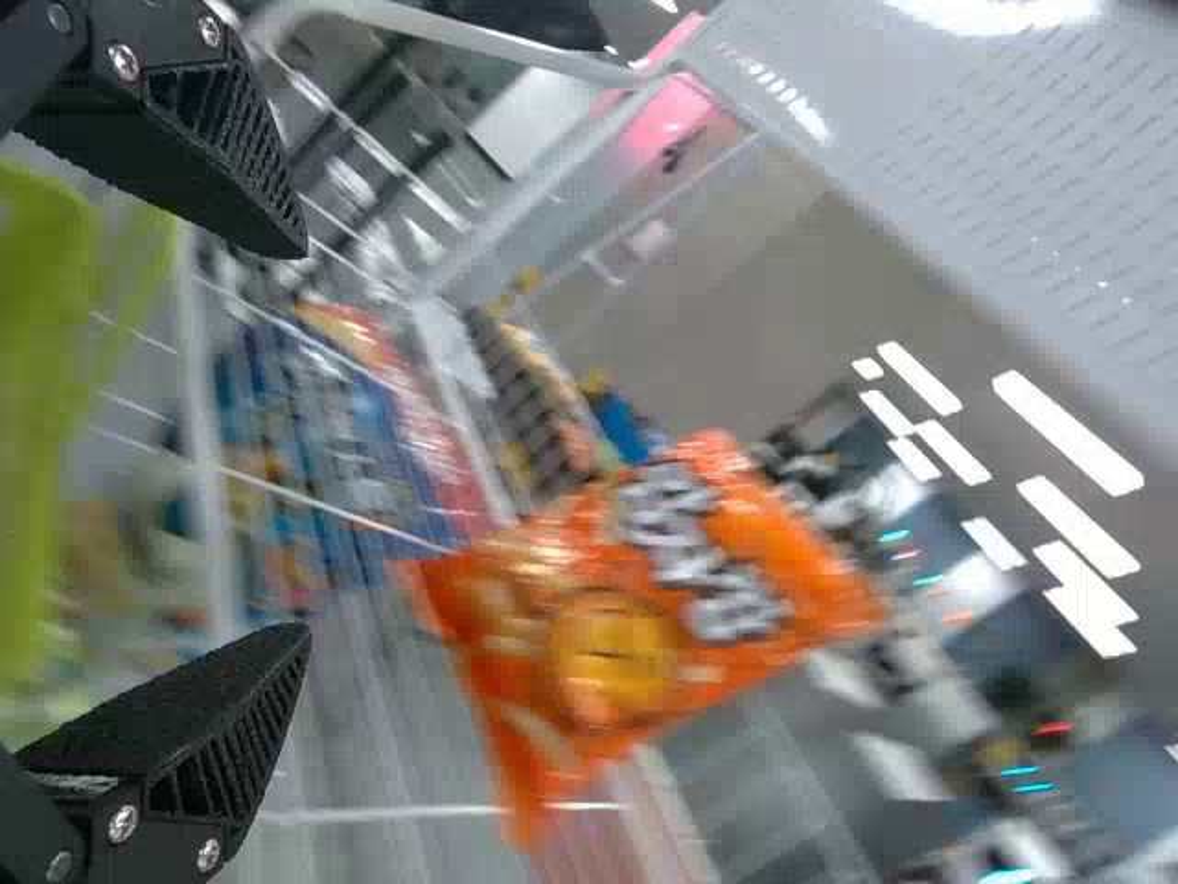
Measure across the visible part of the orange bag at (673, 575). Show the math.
Physical size ~ 20.6 cm
Endpoints: (477, 703), (783, 505)
Size in pixels = sqrt((783 - 477)**2 + (703 - 505)**2) = 364 px
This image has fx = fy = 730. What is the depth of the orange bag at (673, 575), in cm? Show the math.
Distance = focal length * physical size / size in pixels = 730 * 20.6 / 364 = 41.3 cm
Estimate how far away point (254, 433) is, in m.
0.551
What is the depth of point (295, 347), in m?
0.580
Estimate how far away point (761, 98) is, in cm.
57.5
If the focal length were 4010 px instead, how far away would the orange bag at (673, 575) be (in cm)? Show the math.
Distance = focal length * physical size / size in pixels = 4010 * 20.6 / 364 = 226.9 cm
